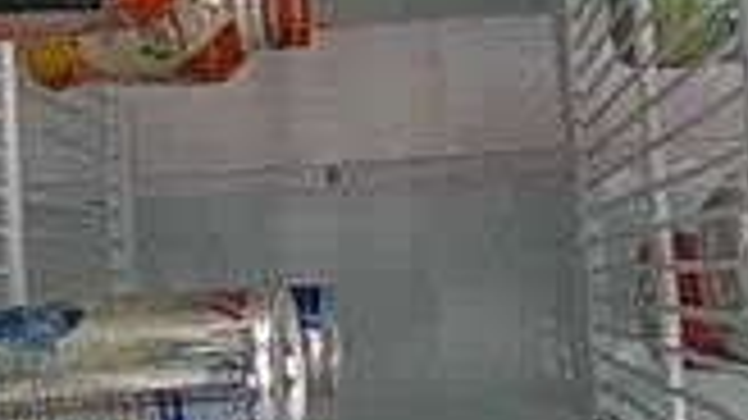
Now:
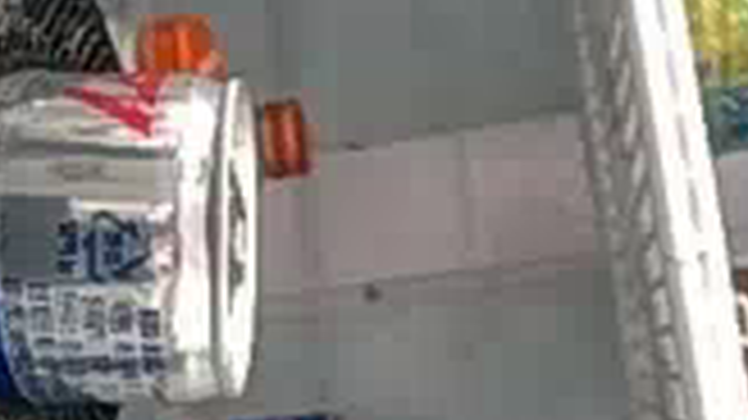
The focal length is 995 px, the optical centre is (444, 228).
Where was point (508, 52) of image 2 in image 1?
out of view
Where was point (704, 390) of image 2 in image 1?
out of view
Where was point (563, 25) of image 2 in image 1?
out of view
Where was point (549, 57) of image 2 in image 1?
out of view
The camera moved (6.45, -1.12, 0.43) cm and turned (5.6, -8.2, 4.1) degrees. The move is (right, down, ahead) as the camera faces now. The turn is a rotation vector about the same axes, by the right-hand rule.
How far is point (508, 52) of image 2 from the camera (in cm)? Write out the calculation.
Match in image 1: out of view, so can't triangulate
Estimated depth ≈ 61.0 cm
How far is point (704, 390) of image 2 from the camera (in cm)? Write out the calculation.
Match in image 1: out of view, so can't triangulate
Estimated depth ≈ 23.8 cm
